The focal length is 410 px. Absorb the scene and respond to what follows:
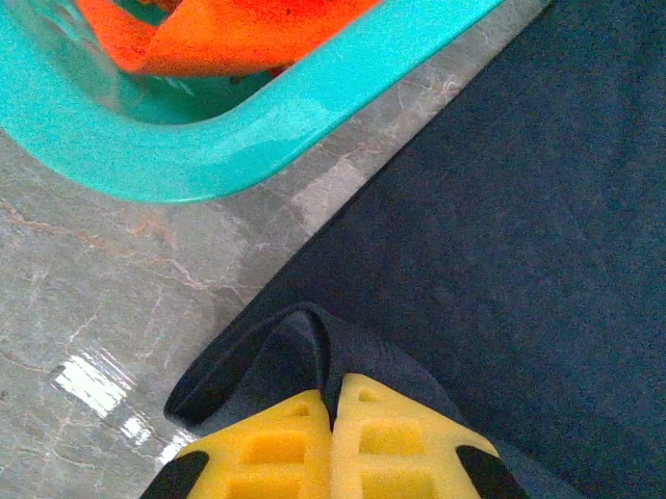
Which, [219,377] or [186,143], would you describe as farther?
[219,377]

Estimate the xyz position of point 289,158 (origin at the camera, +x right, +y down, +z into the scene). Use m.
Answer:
(-0.007, -0.017, 0.074)

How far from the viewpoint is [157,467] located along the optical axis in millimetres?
177

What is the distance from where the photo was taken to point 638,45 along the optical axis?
0.641ft

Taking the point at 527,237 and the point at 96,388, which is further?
the point at 527,237

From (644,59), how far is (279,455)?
0.24 meters

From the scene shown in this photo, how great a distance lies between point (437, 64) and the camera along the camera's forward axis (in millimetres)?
184

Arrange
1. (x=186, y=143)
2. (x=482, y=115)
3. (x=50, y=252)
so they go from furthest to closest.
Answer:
(x=482, y=115) → (x=50, y=252) → (x=186, y=143)

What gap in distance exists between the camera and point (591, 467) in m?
0.20

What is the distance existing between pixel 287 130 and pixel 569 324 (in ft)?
0.61

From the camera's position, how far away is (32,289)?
16.6cm

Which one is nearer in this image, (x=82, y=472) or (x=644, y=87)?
(x=82, y=472)

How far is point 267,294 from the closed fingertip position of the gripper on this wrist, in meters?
0.09

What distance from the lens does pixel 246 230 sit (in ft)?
0.58

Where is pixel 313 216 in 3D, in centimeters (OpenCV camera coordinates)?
(-0.6, -1.5, 18.0)

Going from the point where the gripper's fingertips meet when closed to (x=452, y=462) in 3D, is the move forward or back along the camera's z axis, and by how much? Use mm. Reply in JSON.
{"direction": "back", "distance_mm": 34}

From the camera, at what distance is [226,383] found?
0.17 metres

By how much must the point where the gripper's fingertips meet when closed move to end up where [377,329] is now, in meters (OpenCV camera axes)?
(0.021, 0.001, 0.090)

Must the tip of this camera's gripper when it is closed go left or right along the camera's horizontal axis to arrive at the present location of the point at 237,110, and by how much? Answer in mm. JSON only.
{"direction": "left", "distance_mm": 17}

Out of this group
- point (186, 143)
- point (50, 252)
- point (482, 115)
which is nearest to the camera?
point (186, 143)

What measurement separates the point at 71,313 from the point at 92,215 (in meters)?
0.04

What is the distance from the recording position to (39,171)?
0.539ft

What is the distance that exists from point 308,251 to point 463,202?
75 mm

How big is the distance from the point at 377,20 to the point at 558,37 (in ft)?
0.53

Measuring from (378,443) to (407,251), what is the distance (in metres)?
0.12

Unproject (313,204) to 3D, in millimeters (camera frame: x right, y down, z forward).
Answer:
(-6, -20, 180)

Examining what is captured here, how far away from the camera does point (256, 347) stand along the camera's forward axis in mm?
165
